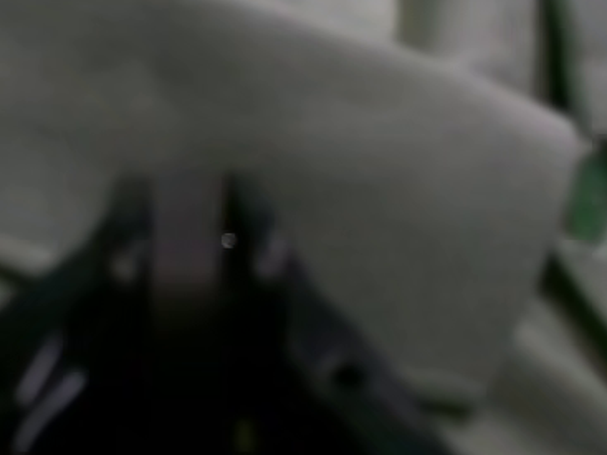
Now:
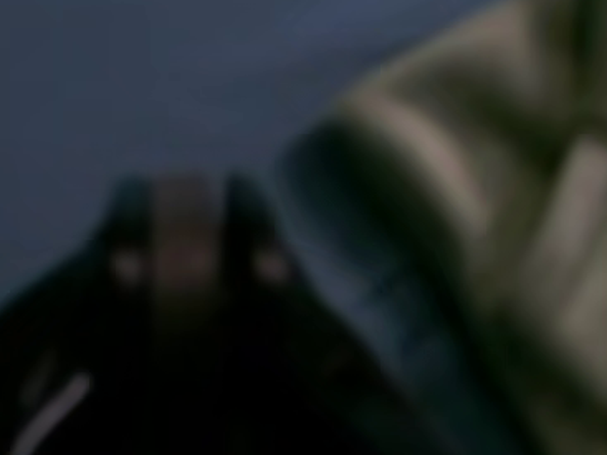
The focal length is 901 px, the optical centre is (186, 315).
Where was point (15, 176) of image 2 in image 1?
out of view
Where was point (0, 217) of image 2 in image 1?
out of view
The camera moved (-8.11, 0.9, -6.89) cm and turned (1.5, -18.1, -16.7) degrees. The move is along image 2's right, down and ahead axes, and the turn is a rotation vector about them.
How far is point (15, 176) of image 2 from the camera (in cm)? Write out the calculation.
Match in image 1: out of view, so can't triangulate
Depth ≈ 18.2 cm
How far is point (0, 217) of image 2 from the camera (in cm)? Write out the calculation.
Match in image 1: out of view, so can't triangulate
Depth ≈ 18.0 cm
